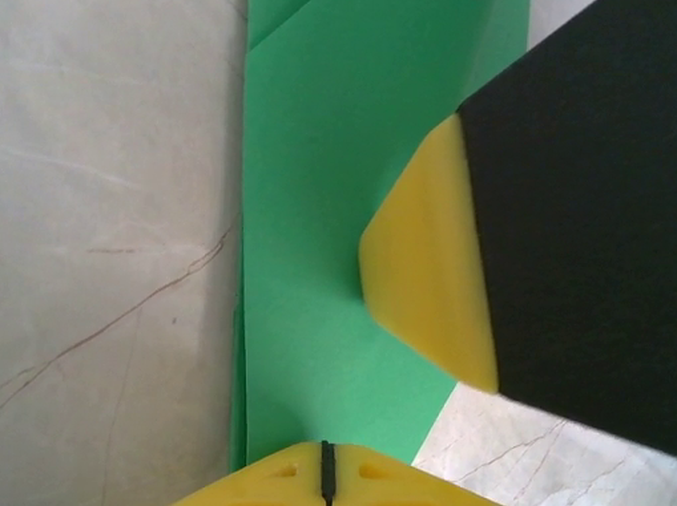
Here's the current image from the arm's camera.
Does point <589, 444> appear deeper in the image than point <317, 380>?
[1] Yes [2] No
1
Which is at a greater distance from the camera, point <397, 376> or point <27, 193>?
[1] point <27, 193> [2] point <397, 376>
2
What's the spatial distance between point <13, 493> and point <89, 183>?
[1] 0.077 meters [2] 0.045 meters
2
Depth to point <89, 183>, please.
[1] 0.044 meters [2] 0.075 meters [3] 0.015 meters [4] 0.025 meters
2
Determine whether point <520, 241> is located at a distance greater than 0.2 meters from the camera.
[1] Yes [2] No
2
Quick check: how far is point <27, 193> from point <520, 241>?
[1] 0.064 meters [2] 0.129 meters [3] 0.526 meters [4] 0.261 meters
1
